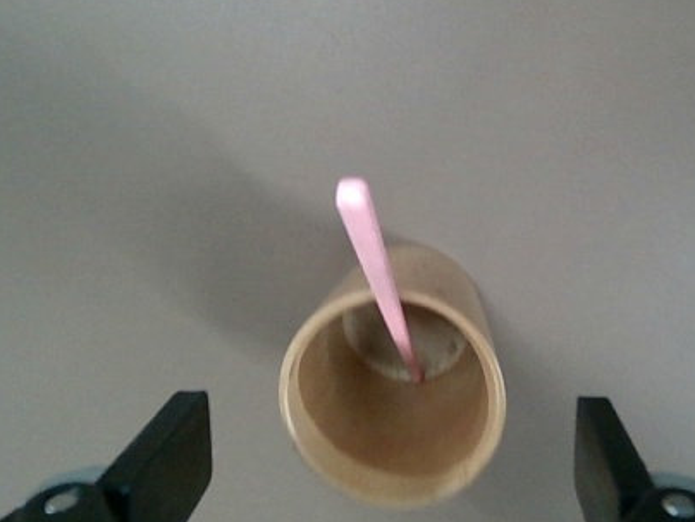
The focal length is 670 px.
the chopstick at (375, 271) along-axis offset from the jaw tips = 0.032 m.
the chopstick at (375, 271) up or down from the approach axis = Up.
